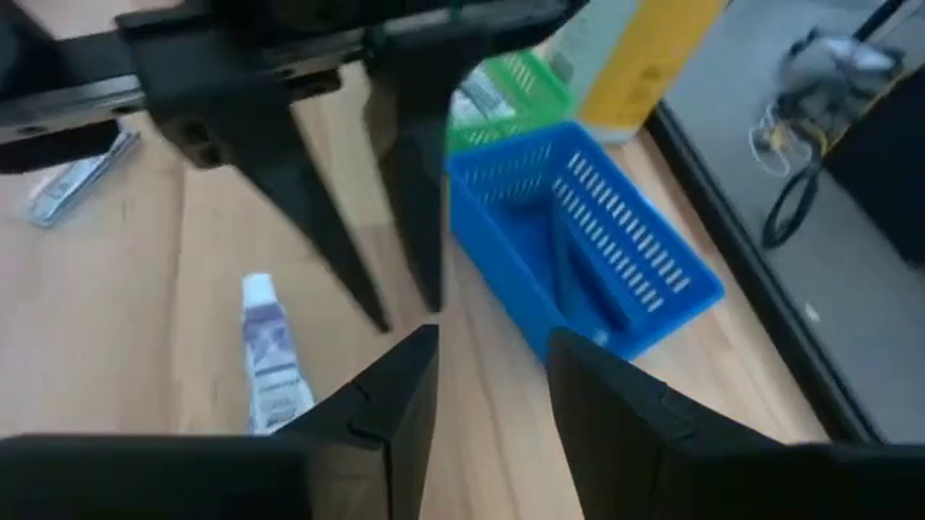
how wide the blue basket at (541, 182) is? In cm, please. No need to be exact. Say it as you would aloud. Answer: Eleven centimetres
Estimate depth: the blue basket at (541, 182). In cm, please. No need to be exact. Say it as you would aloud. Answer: Thirty-five centimetres
